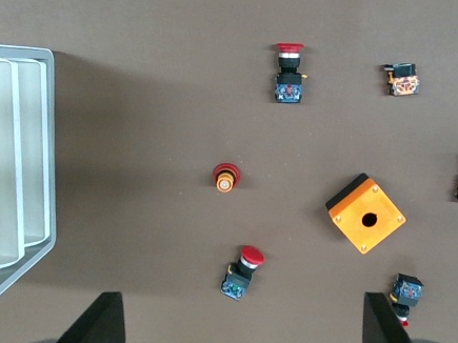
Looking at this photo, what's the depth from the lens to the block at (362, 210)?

The block at (362, 210) sits about 55.5 cm away.

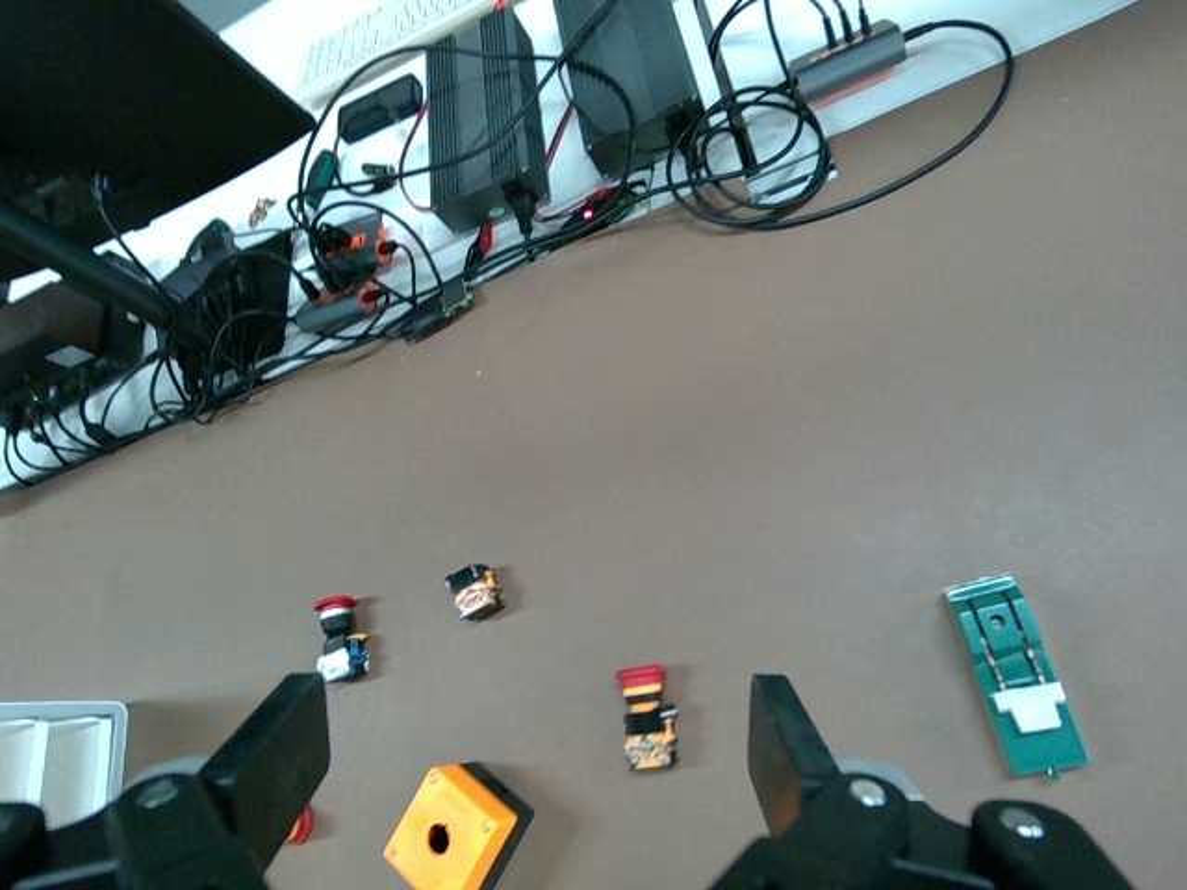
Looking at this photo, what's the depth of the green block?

The green block sits about 44.5 cm away.

